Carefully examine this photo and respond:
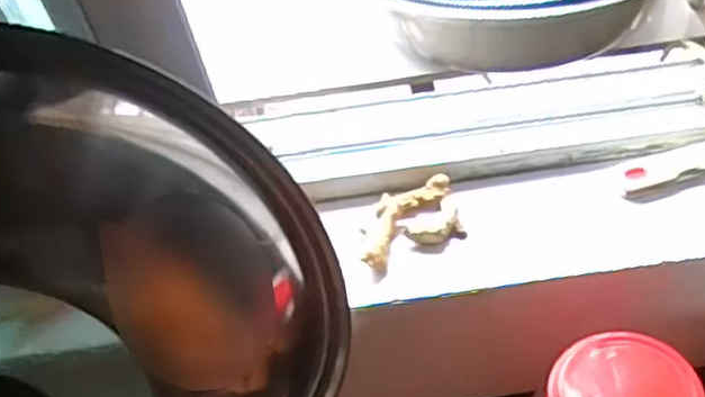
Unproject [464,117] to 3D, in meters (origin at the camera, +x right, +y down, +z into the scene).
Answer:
(0.089, -0.062, 0.593)

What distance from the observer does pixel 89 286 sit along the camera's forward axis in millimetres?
481

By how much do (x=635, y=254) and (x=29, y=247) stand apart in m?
0.382

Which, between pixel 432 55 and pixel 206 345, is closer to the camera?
pixel 206 345

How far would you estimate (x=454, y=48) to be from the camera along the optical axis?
2.280 ft

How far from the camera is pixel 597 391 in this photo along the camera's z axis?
441mm

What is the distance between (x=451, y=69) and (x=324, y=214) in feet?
0.798

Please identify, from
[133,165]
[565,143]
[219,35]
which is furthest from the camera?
[219,35]

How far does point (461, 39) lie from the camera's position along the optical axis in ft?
2.276

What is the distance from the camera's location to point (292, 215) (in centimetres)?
44.9

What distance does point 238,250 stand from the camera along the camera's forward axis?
1.612 ft

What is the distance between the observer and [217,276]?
49.2 cm

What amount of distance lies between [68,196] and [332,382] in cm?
20.2

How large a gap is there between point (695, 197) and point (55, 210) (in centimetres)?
40.8

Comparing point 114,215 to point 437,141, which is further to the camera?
point 437,141

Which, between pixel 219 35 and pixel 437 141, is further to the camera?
pixel 219 35

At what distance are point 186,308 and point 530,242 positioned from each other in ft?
0.757

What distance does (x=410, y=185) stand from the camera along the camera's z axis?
53.4 cm

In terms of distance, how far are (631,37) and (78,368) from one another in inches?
21.79

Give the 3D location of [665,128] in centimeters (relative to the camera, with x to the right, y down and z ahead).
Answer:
(22.6, -5.1, 53.4)

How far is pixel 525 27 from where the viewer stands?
0.690 metres

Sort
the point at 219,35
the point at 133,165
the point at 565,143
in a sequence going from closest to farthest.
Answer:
1. the point at 133,165
2. the point at 565,143
3. the point at 219,35

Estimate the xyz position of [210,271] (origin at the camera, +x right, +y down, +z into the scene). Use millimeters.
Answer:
(-89, 48, 492)
